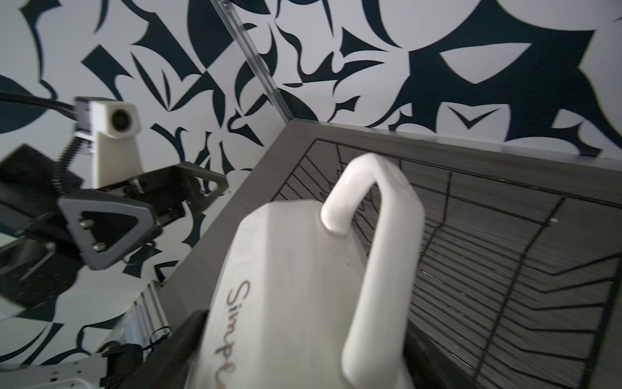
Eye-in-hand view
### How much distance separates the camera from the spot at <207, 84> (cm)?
66.9 centimetres

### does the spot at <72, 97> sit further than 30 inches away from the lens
nope

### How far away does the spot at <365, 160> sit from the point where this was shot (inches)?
3.3 inches

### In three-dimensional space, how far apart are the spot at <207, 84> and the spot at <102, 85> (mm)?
252 millimetres

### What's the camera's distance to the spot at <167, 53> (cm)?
57.9 centimetres

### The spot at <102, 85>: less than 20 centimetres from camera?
nope

